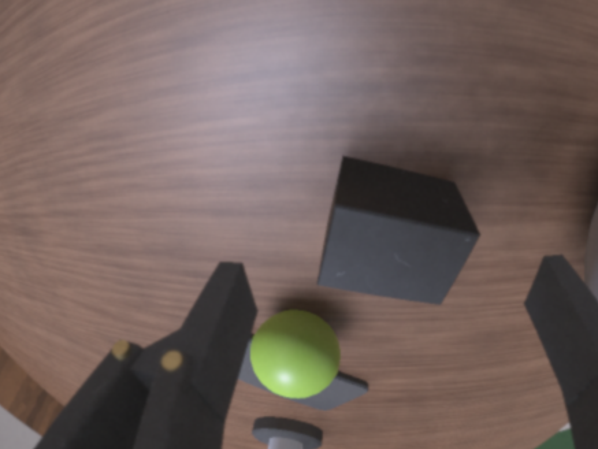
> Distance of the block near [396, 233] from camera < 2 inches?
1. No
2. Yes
1.
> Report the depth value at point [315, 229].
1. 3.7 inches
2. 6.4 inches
2.
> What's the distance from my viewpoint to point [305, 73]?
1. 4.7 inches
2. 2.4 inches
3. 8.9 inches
1.
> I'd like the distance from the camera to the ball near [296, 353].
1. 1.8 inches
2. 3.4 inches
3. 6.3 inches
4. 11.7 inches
3.
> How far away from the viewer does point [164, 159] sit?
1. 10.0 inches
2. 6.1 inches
2.
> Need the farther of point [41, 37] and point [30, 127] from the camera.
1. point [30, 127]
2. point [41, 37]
1.
